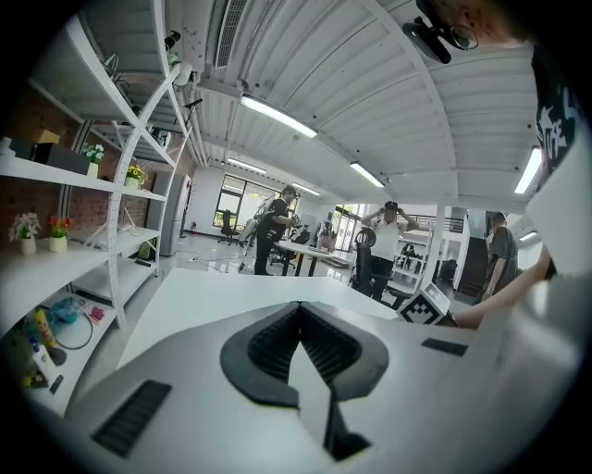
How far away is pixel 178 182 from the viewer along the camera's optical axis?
1.875 m

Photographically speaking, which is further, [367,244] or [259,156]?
[259,156]

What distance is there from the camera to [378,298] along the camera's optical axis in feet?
5.172

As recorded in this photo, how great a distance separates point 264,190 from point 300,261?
132.84 inches

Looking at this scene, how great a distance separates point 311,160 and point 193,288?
372.8 centimetres

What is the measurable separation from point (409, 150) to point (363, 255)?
7.856ft

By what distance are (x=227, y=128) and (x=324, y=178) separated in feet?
9.932

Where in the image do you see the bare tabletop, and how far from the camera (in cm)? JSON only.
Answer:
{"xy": [214, 286], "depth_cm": 39.9}

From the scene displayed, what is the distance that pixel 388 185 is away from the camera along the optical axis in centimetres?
336.6

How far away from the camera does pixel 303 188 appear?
4362mm

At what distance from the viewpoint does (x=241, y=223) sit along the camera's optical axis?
15.184 feet

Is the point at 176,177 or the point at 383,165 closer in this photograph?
the point at 176,177

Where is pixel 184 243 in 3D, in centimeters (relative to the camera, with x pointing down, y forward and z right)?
(21.3, 303.9, -288.2)

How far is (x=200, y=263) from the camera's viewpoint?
2246 millimetres

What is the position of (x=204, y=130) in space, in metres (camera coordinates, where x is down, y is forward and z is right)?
(-2.559, 2.560, -2.225)

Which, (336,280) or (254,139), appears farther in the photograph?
(254,139)

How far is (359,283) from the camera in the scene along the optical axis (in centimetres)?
110.6

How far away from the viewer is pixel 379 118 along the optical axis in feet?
4.907
